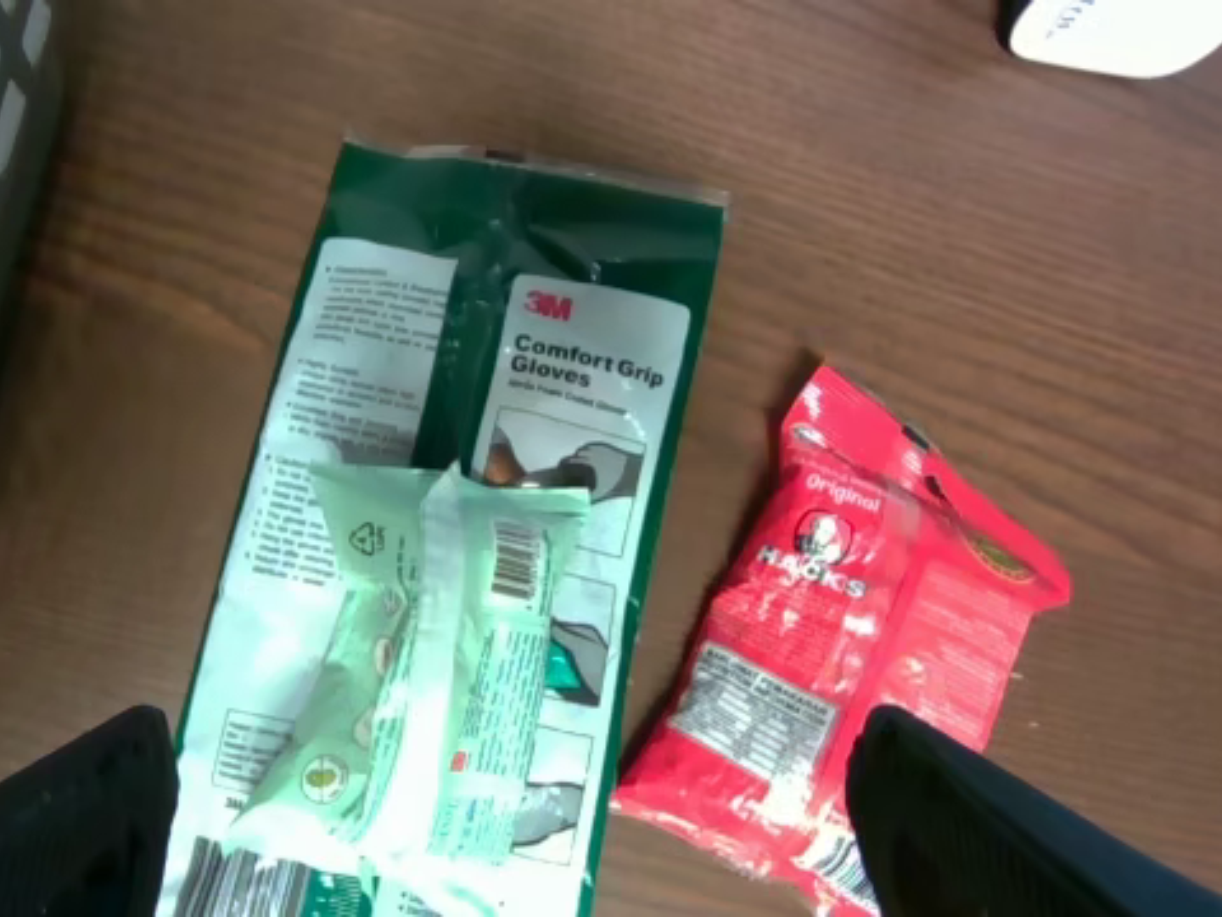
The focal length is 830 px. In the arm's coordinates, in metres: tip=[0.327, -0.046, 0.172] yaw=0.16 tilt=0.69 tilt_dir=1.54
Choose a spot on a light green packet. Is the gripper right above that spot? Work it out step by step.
Light green packet: pixel (393, 785)
Spot straight below the gripper: (424, 691)
Error right in the image: about -0.007 m
Error up in the image: about -0.024 m
Image right, in the arm's axes = (cos(yaw), sin(yaw)) = (cos(0.16), sin(0.16)) = (0.987, 0.159)
Image up, in the arm's axes = (-sin(yaw), cos(yaw)) = (-0.159, 0.987)
Move = error right * image right + error up * image up = -0.007 * (0.987, 0.159) + (-0.024) * (-0.159, 0.987) = (-0.003, -0.025) m
New position = tip + move = (0.327, -0.046) + (-0.003, -0.025) = (0.324, -0.071) m
Distance to move = sqrt((-0.003)^2 + (-0.025)^2) = 0.025 m
Lined up (within 0.02 m)? 0.025 >= 0.02, so no
